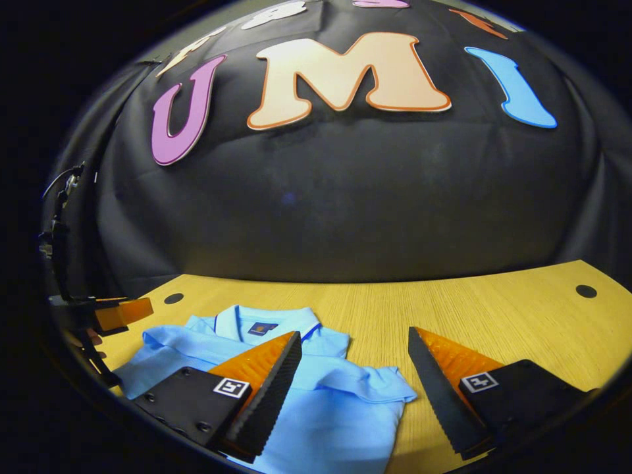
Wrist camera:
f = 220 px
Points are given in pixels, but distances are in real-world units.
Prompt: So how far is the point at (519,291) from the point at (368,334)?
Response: 27.4 cm

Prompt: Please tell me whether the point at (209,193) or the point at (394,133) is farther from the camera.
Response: the point at (209,193)

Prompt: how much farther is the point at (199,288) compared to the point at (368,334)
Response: 20.1 cm

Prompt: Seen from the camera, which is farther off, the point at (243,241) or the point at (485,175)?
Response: the point at (243,241)

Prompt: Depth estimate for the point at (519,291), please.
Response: 21.4 cm

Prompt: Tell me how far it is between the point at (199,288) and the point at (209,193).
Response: 24.7 cm

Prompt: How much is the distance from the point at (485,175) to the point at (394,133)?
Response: 17.8 cm

